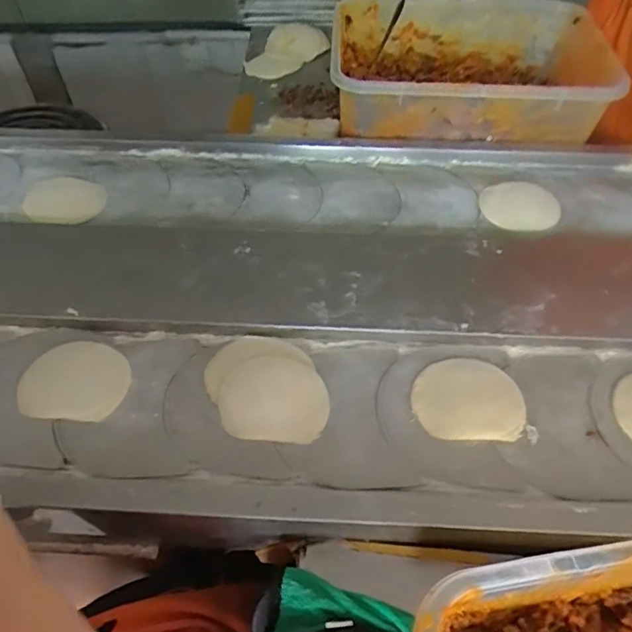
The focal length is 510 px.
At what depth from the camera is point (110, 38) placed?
72.93 inches

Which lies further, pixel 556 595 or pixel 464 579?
pixel 556 595

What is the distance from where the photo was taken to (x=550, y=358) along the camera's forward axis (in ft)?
1.658

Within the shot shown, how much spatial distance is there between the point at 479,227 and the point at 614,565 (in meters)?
0.403

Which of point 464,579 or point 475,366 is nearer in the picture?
point 464,579

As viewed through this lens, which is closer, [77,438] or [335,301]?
[77,438]

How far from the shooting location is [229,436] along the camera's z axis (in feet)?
1.517

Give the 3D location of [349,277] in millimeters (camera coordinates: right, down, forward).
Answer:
(36, -41, 556)

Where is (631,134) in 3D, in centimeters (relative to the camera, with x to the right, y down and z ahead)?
(45.3, -26.0, 73.6)

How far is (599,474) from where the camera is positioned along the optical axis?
0.441 meters

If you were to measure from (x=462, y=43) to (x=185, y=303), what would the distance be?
0.632 metres

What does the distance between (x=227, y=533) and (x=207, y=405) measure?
11.2cm

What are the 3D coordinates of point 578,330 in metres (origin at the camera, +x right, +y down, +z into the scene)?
(0.265, 0.015, 0.517)

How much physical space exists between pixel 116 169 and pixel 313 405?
447 millimetres

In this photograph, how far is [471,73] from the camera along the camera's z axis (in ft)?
2.704

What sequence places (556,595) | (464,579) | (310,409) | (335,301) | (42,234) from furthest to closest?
(42,234) → (335,301) → (310,409) → (556,595) → (464,579)

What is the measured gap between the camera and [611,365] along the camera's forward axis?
50.0 centimetres

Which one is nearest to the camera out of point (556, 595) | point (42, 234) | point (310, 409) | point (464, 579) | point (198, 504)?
point (464, 579)

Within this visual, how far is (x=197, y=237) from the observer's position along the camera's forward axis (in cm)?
59.6

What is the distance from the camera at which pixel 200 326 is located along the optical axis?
520 millimetres

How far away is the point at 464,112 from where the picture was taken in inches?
26.65

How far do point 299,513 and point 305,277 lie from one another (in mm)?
251

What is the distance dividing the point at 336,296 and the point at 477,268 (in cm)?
15.9
